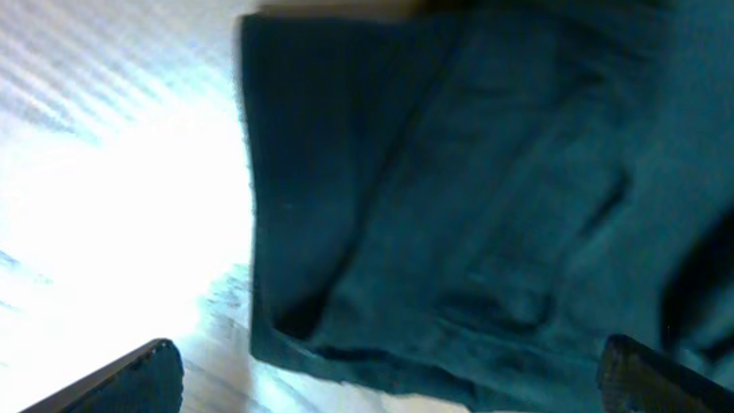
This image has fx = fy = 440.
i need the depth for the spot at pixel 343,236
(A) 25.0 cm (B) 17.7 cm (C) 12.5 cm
(B)
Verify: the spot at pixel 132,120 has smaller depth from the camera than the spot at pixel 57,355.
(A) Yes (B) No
(A)
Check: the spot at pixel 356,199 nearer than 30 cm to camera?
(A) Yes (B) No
(A)
